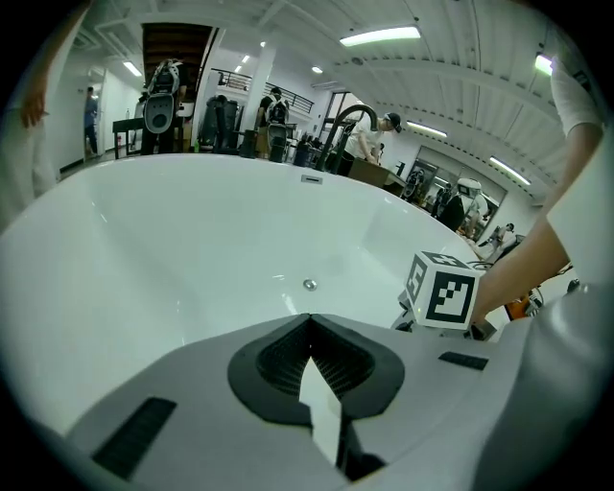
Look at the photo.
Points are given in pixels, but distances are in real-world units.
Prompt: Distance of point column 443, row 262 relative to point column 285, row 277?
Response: about 584 mm

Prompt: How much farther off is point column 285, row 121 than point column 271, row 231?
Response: about 1355 mm

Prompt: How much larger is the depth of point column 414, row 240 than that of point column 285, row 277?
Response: about 179 mm

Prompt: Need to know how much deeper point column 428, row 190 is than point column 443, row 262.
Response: about 4122 mm

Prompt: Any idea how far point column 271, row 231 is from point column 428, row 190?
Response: about 6117 mm

